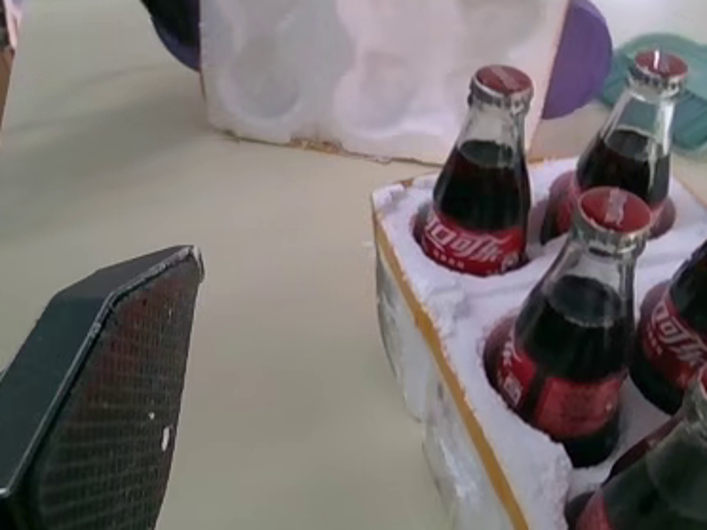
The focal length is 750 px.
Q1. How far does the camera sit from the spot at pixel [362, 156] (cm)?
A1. It's about 59.3 centimeters away.

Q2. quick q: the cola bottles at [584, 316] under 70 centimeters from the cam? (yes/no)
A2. yes

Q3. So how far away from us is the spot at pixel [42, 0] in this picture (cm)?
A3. Somewhere near 76.0 centimeters.

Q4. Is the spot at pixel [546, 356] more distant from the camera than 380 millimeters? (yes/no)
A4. no

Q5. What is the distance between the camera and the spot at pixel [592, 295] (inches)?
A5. Roughly 11.0 inches from the viewpoint.

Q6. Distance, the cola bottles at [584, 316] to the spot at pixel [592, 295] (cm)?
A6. They're about 0.9 centimeters apart.

